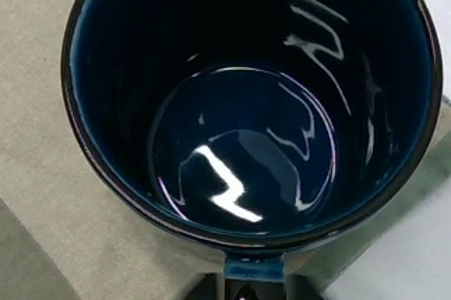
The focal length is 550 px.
* **the dark blue mug at 252,71 separation from fingertips:** 8 cm.
